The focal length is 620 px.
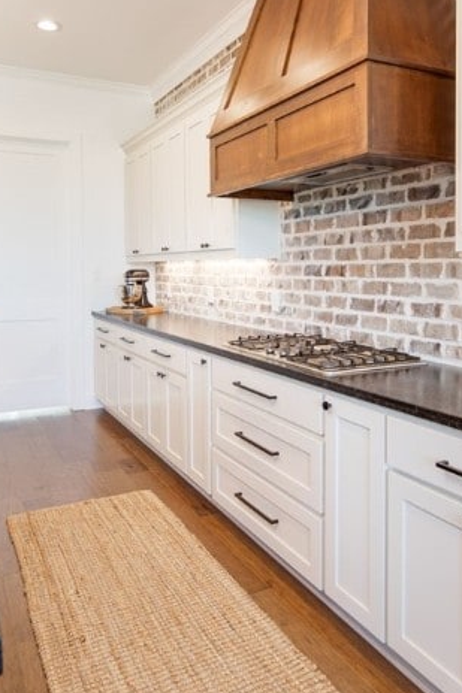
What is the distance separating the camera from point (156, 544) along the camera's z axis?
2.90 metres

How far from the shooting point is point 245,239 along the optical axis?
3650mm

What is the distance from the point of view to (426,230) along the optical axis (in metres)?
2.54

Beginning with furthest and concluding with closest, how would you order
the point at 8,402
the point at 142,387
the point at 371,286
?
the point at 8,402, the point at 142,387, the point at 371,286

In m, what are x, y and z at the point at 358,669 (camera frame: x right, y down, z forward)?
(0.42, 1.07, 1.98)

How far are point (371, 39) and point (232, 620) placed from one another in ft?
7.04

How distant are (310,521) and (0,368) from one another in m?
3.86

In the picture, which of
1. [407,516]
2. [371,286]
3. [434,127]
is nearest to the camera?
[407,516]

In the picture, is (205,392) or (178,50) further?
(178,50)

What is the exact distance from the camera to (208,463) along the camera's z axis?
325 centimetres

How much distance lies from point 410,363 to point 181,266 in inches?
121

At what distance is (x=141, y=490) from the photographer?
3613mm

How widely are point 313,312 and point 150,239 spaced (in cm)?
216

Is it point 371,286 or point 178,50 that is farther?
point 178,50

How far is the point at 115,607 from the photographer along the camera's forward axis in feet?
7.69

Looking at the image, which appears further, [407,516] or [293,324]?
[293,324]

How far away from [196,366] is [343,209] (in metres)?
1.11

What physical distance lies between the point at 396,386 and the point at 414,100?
104cm

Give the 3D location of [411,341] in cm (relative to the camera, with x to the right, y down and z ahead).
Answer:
(76, -2, 263)

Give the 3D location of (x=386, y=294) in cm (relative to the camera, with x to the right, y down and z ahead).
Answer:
(69, -22, 278)

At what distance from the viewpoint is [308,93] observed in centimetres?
256

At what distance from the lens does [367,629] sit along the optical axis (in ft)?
6.69

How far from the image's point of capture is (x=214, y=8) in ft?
13.4
